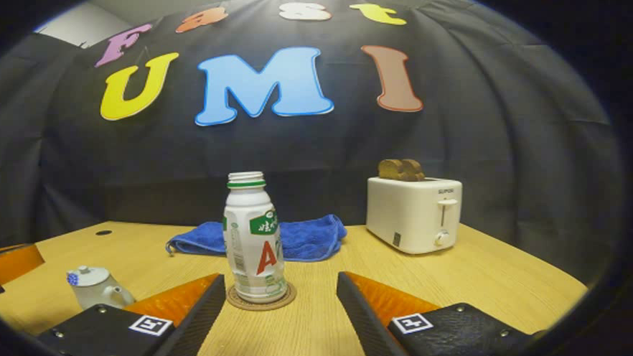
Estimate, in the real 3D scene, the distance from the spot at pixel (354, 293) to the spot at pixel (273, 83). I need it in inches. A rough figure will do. 21 inches
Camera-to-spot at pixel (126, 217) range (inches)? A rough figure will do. 21 inches
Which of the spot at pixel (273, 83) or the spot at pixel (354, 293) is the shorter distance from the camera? the spot at pixel (354, 293)
